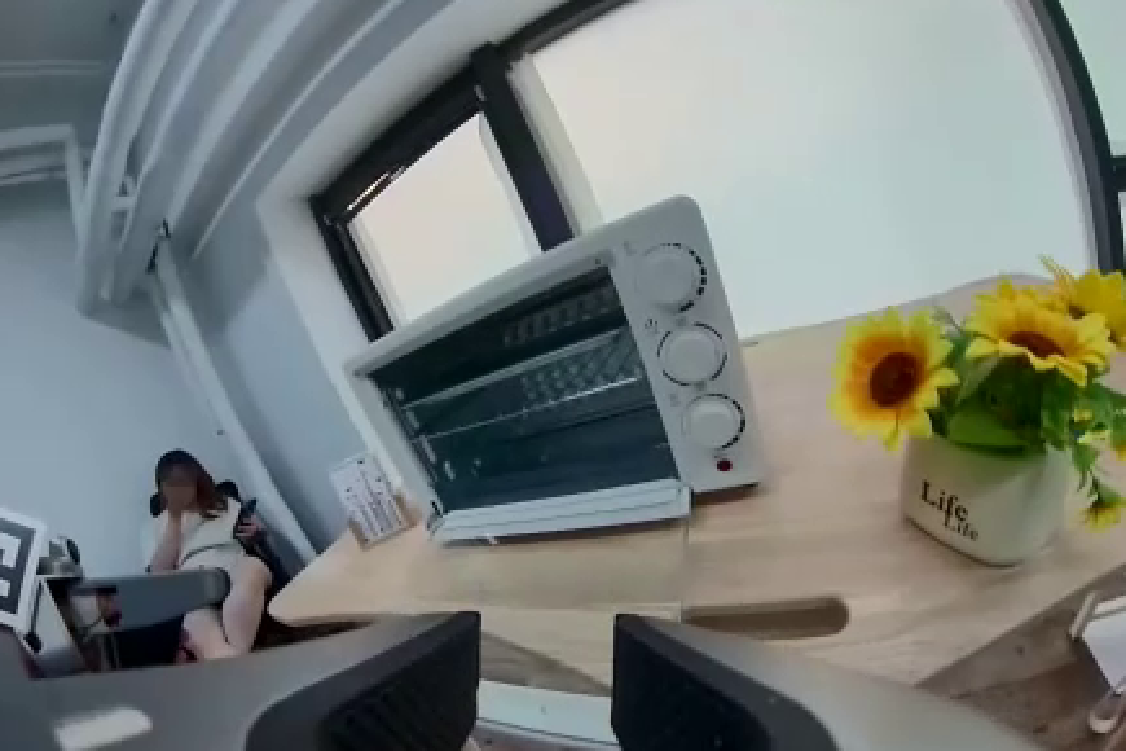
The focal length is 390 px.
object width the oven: 10 inches.
